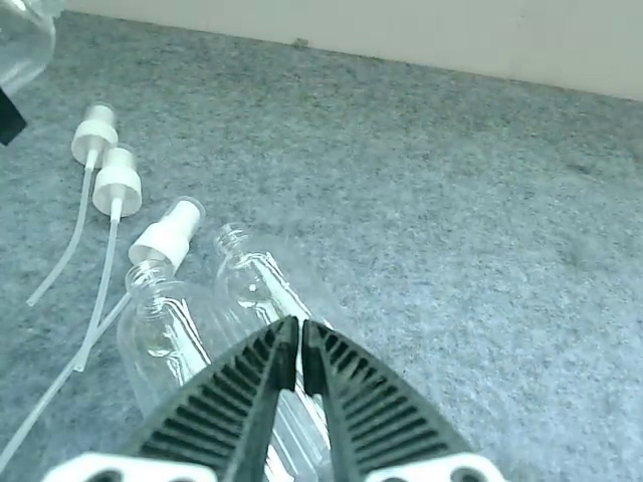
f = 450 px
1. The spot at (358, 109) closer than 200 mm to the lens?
no
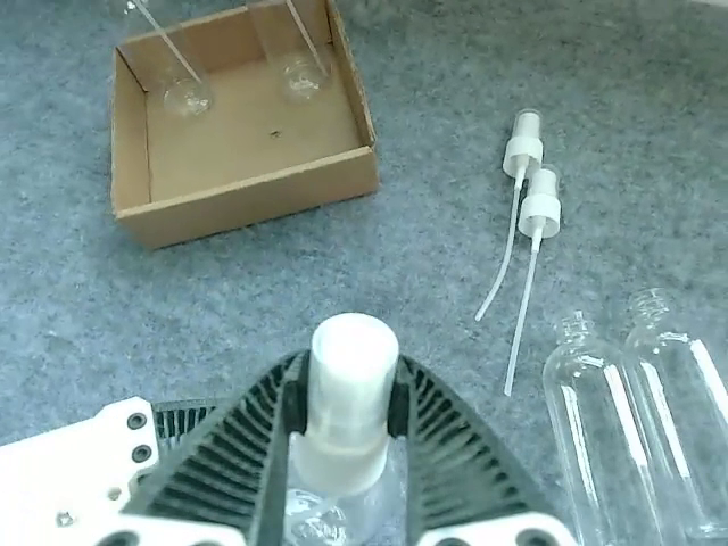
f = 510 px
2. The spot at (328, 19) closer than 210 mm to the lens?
no
